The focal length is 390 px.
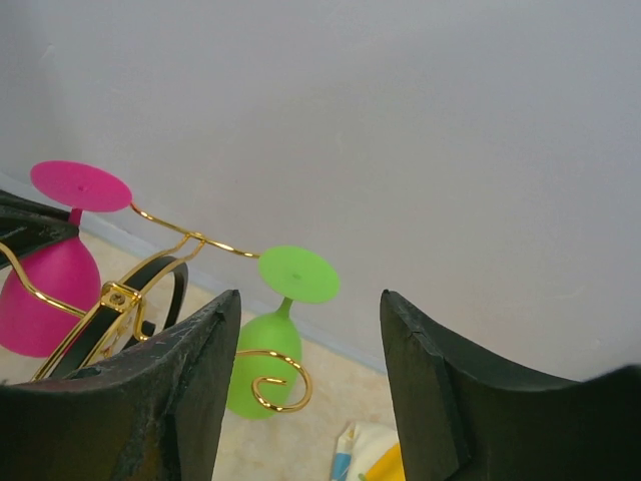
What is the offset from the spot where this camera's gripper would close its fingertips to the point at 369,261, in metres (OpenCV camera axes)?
(0.073, 0.004, 0.412)

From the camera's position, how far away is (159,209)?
2.004 feet

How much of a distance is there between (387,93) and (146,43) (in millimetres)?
300

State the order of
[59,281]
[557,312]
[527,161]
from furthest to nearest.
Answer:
1. [557,312]
2. [527,161]
3. [59,281]

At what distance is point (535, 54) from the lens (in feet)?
1.249

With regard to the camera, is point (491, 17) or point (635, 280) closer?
point (491, 17)

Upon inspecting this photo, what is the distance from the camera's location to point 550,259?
0.490 m

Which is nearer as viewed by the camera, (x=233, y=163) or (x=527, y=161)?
(x=527, y=161)

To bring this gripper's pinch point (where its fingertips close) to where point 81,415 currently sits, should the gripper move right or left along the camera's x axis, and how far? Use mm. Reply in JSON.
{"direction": "left", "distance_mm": 26}

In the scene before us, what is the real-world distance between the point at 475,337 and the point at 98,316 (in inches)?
20.52

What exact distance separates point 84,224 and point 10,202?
0.358m

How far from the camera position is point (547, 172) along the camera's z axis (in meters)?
0.437

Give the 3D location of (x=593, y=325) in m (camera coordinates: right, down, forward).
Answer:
(0.368, 0.110, 0.523)

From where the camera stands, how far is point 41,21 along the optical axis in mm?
495

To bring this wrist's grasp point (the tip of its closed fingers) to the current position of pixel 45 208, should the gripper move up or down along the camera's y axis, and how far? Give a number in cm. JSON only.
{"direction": "up", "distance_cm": 5.0}

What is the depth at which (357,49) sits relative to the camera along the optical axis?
1.380 ft

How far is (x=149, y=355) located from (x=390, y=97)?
416 millimetres

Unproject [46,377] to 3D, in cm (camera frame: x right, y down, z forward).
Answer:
(-13.4, 6.5, 18.9)

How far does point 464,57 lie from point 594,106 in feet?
0.457

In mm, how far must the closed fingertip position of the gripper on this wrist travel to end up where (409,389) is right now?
55

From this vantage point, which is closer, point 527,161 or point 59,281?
point 59,281

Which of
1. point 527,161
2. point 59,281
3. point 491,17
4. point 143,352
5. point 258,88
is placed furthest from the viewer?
point 258,88

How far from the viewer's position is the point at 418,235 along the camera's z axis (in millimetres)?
521

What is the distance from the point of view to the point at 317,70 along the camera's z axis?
442 millimetres

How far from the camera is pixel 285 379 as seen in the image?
38.1cm

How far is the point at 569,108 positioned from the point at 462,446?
43.7 cm

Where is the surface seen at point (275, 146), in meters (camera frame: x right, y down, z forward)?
(-0.057, -0.125, 0.507)
